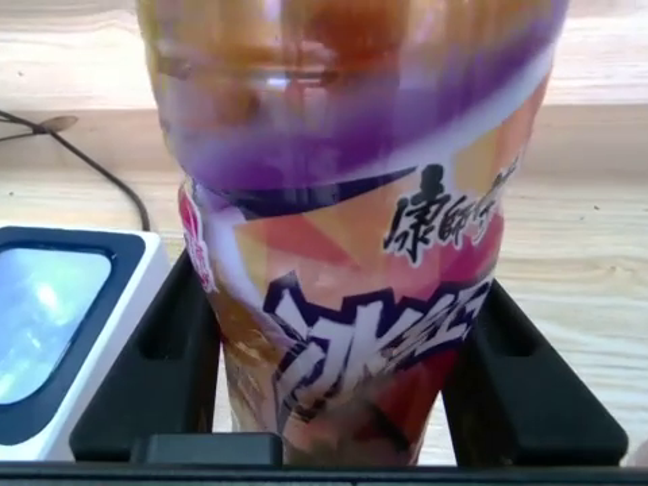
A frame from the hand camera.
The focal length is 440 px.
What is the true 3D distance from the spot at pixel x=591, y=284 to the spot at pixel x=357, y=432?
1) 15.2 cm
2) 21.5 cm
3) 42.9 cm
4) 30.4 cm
2)

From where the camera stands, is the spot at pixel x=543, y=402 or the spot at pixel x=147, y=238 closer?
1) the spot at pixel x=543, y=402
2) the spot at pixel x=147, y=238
1)

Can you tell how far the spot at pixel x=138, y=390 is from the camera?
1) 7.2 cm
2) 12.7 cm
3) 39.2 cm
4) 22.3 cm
1)

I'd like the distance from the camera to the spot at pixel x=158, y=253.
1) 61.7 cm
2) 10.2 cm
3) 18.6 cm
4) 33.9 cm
3)

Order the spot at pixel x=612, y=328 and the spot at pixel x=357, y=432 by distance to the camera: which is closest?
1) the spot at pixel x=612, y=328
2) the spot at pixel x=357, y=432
2)

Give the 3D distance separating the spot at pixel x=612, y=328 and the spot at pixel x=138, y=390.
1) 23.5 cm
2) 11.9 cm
1)

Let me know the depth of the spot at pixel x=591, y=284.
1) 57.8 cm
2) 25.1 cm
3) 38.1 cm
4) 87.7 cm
2)

